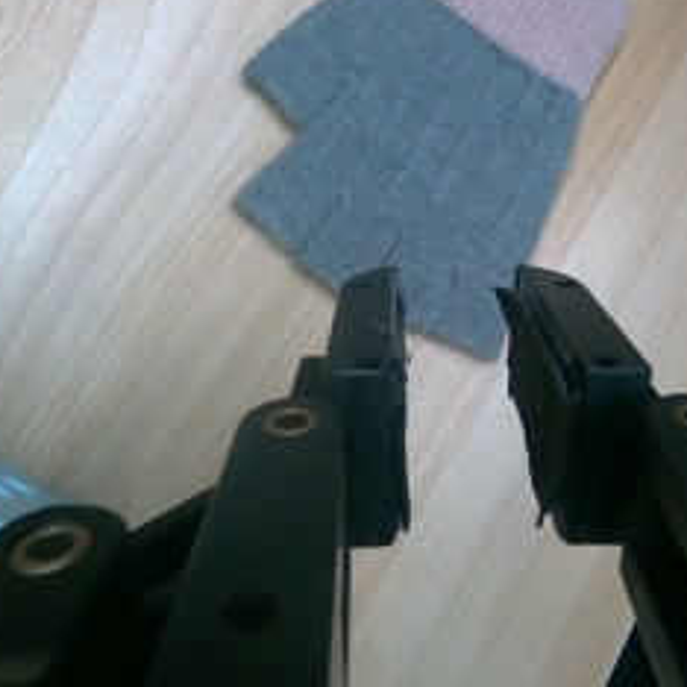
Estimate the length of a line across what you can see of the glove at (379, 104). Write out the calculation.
Actual size: about 10.9 cm
Edges: (257, 57), (561, 174)
Apparent size = sqrt((561 - 257)^2 + (174 - 57)^2) = 326 px
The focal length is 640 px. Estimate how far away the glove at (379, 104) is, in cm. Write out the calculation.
Depth = focal length * actual size / apparent size = 640 * 10.9 / 326 = 21.4 cm
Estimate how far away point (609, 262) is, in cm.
22.7
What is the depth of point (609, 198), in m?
0.231
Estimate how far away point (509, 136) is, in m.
0.218
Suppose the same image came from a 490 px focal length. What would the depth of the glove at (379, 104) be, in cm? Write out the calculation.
Depth = focal length * actual size / apparent size = 490 * 10.9 / 326 = 16.4 cm
